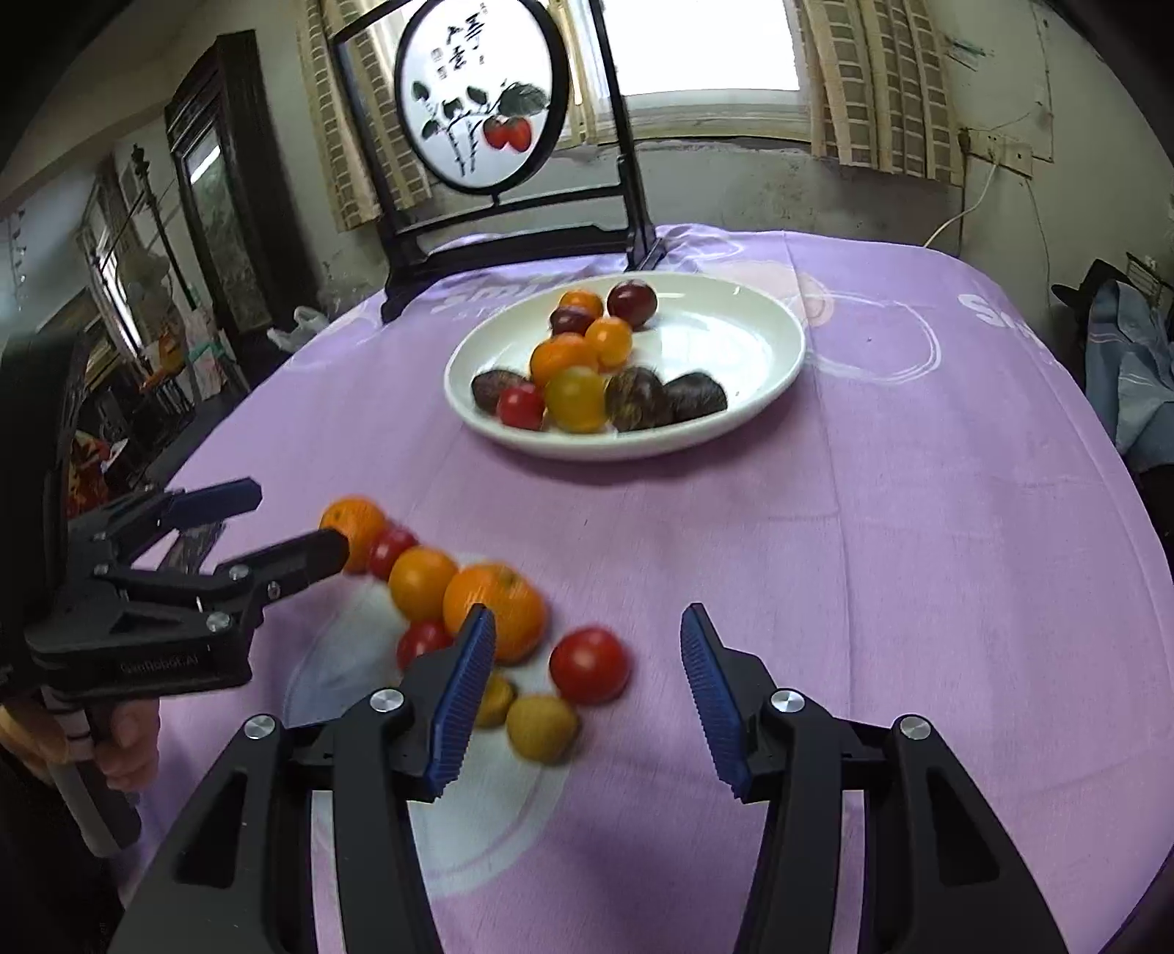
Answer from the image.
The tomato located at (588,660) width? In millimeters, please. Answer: 29
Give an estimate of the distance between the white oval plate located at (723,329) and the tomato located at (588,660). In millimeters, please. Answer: 276
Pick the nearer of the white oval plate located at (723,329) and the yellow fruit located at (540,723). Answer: yellow fruit
